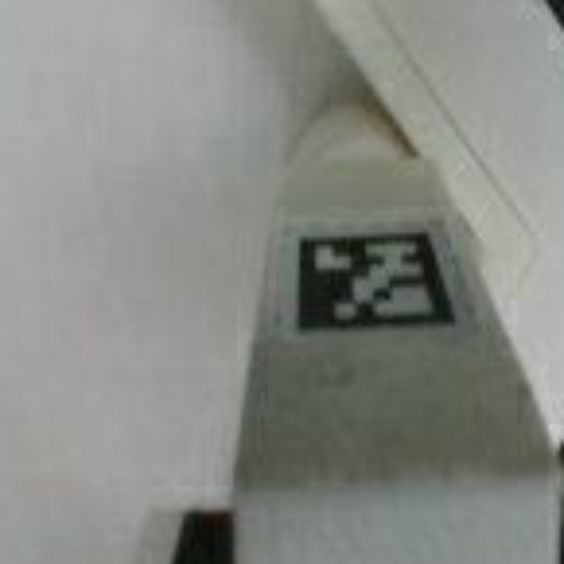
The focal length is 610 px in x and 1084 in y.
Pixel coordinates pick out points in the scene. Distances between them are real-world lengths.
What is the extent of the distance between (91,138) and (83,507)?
0.053 metres

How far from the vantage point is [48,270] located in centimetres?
15.1

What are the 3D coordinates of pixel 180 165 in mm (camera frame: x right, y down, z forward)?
(-23, -15, 145)

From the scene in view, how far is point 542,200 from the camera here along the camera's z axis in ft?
0.387

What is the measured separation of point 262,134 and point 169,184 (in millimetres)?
23

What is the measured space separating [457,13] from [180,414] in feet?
0.283

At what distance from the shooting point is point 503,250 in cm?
12.0

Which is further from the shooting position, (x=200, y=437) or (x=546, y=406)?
(x=200, y=437)

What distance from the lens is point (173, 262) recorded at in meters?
0.149

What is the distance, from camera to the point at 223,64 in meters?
0.141

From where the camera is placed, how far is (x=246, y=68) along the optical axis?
0.462ft

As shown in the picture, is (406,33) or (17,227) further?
(17,227)

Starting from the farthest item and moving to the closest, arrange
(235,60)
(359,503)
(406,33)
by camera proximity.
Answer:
(235,60) → (406,33) → (359,503)

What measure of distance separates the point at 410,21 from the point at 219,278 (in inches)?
2.37

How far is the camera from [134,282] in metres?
0.151

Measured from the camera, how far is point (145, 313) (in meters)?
0.152

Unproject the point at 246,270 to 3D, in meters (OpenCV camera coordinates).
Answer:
(-0.008, -0.002, 0.149)

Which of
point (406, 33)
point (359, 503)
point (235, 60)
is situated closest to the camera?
point (359, 503)

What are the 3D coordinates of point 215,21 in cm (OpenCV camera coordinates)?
(-1.5, -3.3, 13.9)

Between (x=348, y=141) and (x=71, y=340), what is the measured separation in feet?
0.237

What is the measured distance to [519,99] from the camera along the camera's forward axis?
114mm

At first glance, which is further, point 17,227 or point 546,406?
point 17,227
